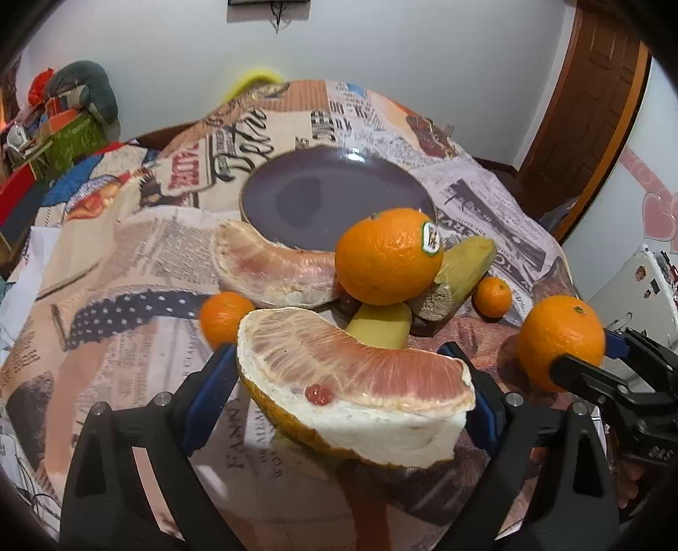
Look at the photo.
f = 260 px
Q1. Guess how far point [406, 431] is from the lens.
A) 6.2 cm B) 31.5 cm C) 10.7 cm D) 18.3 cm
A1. A

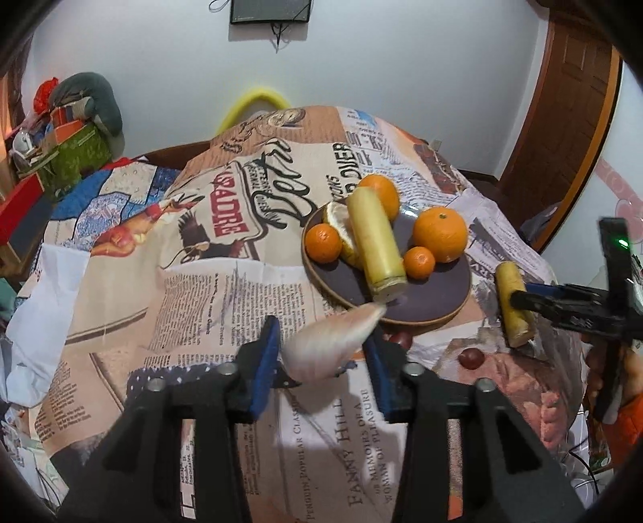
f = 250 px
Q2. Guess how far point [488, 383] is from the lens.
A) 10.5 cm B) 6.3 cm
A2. B

